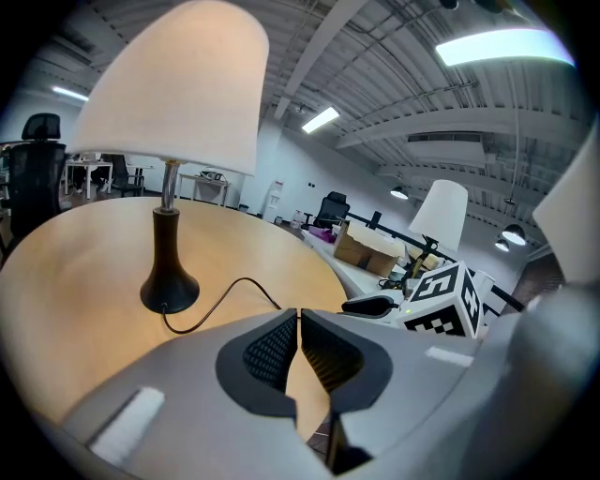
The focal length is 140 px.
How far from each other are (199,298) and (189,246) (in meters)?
0.190

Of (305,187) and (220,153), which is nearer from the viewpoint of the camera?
(220,153)

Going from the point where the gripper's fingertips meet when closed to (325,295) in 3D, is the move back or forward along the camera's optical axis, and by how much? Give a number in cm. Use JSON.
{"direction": "forward", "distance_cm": 22.1}

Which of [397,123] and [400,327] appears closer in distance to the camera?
[400,327]

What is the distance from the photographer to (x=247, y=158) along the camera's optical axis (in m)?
0.121

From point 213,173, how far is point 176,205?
243.1cm

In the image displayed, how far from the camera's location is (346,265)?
51.9cm

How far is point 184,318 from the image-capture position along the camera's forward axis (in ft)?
0.501

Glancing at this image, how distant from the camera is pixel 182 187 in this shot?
298.0cm

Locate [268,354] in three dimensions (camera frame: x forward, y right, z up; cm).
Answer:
(7.0, -1.8, -6.9)

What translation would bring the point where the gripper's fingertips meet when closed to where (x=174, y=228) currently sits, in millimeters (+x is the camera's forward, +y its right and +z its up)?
(39, -169, 68)

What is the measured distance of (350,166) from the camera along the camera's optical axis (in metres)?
4.118

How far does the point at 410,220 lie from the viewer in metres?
5.645

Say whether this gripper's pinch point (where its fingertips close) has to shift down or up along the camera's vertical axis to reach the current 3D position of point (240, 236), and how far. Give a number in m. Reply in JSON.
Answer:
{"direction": "up", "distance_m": 0.063}

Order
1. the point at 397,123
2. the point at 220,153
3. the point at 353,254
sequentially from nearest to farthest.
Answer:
the point at 220,153
the point at 353,254
the point at 397,123

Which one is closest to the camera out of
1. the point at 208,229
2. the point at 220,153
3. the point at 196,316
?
the point at 220,153

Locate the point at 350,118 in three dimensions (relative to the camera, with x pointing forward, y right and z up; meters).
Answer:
(2.462, 1.129, 2.673)

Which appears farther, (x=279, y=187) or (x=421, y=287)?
(x=279, y=187)

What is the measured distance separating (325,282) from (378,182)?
5.537 metres

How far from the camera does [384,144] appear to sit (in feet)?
9.474

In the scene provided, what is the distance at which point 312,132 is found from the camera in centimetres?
343.1

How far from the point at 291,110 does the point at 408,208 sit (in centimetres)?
593.6

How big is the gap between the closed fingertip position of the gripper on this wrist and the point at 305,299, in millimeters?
201

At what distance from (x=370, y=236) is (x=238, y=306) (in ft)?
1.580

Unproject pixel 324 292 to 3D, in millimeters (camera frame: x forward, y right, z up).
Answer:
(340, 65, -135)

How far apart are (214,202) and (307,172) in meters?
2.762

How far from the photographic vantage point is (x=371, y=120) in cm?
221.6
